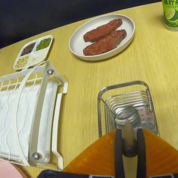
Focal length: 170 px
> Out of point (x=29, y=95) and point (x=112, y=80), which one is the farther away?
I think point (x=29, y=95).
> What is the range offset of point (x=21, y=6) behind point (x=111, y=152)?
Estimated 48.0 cm.
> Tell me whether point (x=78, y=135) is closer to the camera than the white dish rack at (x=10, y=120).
Yes.
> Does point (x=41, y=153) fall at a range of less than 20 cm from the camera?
No.
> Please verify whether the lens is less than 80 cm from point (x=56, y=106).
Yes.
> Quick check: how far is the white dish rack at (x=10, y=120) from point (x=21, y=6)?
I get 52.1 cm.
